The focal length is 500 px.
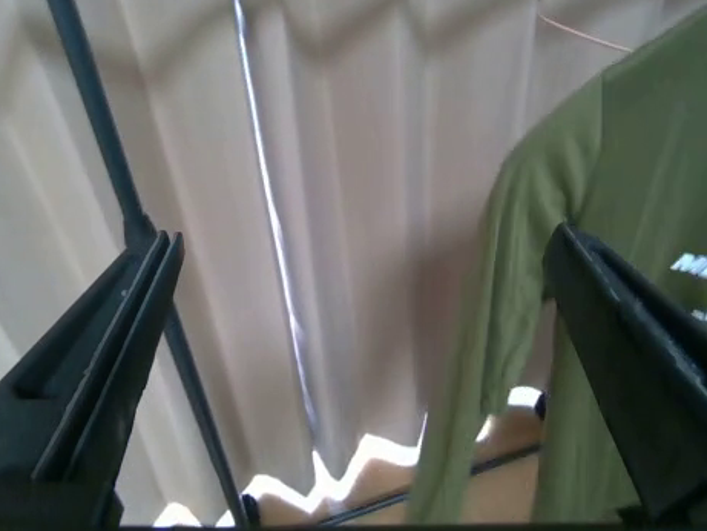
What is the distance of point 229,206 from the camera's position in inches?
25.23

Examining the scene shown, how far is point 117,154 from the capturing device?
1.275 feet

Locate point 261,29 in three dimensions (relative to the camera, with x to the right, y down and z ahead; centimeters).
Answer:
(-9.8, -25.0, 51.6)

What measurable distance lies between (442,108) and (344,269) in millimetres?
275

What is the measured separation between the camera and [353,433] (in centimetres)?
104.6

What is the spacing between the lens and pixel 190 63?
533mm

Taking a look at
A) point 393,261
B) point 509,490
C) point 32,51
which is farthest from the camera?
point 509,490

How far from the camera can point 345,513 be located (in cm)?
100.8

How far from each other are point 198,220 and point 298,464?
58.4 cm

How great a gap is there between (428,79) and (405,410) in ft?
2.19

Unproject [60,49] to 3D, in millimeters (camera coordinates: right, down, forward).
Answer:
(-296, -218, 477)

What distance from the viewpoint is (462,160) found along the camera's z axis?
740mm

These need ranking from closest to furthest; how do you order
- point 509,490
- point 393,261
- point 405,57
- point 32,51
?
point 32,51 < point 405,57 < point 393,261 < point 509,490

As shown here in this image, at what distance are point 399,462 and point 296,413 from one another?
0.33m

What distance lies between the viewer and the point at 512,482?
103.7 centimetres

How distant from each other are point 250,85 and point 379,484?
0.86 m

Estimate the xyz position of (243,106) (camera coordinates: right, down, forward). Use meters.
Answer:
(-0.127, -0.181, 0.557)

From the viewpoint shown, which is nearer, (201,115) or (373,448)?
(201,115)

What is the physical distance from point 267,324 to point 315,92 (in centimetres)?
35.3

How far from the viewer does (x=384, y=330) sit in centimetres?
88.6

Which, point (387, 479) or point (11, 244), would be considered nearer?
point (11, 244)

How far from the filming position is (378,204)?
730 mm
